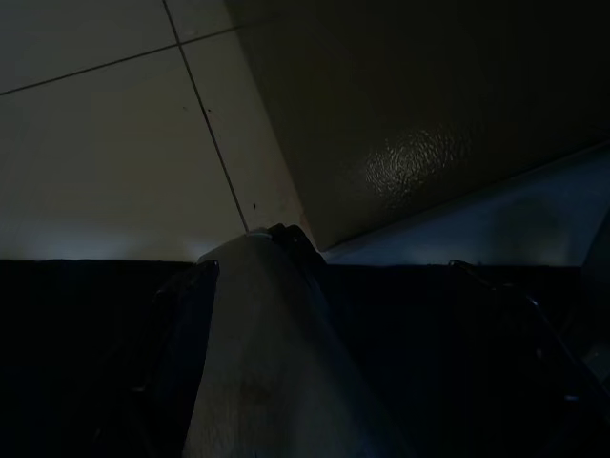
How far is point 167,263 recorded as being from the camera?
0.466 metres

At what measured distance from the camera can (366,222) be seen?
0.483m

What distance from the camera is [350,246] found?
0.491 m

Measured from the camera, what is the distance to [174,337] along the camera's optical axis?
0.259ft

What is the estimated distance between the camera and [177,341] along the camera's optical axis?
0.080 meters

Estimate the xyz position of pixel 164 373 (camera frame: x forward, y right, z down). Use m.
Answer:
(0.073, -0.027, 0.028)

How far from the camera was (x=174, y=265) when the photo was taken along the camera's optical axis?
467 millimetres

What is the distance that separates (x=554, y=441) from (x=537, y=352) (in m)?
0.015

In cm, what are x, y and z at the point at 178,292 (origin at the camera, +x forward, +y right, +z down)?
(8.9, -2.9, 1.5)

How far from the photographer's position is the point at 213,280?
107 mm

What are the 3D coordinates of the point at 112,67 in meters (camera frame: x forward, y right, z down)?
(0.505, -0.254, -0.215)

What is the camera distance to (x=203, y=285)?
0.098 metres

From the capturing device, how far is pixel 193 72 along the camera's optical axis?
518 mm
